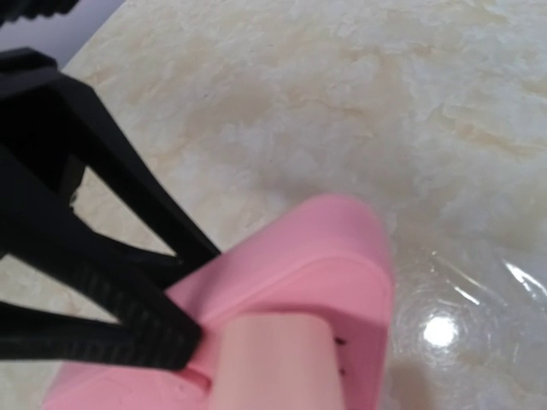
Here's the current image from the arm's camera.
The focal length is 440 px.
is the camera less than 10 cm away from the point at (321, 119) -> No.
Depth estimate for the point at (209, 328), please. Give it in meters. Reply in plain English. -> The range from the camera to the point at (209, 328) is 0.107 m.
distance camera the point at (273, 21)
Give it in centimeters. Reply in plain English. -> Along the camera's viewing axis, the point at (273, 21) is 39.0 cm out.
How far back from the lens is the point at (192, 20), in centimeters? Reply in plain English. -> The distance between the lens and the point at (192, 20) is 44.7 cm.
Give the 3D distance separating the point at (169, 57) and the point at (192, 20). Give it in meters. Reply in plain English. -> The straight-line distance between the point at (169, 57) and the point at (192, 20) is 0.056 m.
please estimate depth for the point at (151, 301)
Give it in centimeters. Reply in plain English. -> The distance between the lens and the point at (151, 301) is 9.9 cm.
